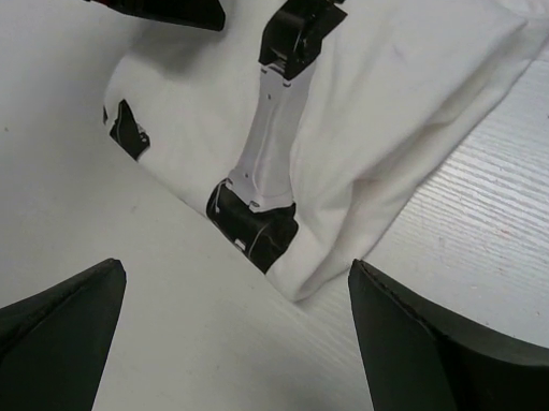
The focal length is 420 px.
lateral offset of the white cloth at (x=423, y=56) from the gripper fingers? -> Approximately 3.9 inches right.
Advance the TCP 10 inches along its approach direction: would it remain short of the white cloth at (x=423, y=56)? -> nope
